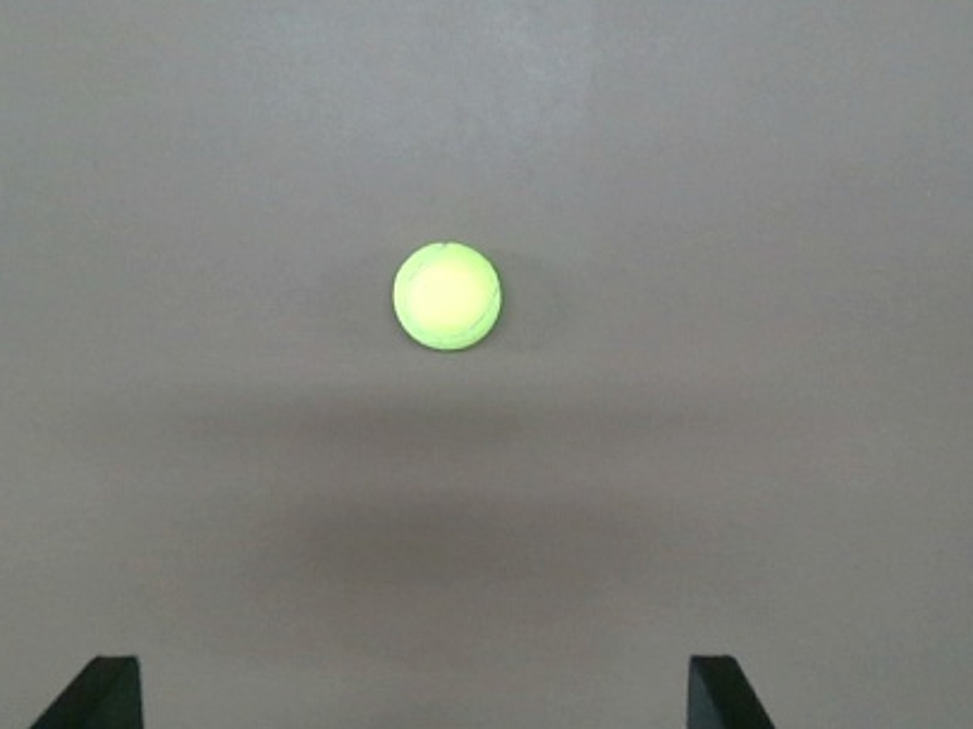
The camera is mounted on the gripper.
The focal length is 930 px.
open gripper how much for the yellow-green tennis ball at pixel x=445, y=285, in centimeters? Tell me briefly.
To grasp the yellow-green tennis ball at pixel x=445, y=285, the gripper must open about 6.3 centimeters.
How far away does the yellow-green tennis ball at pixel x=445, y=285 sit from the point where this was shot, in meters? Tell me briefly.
From the lens, the yellow-green tennis ball at pixel x=445, y=285 is about 0.553 meters away.
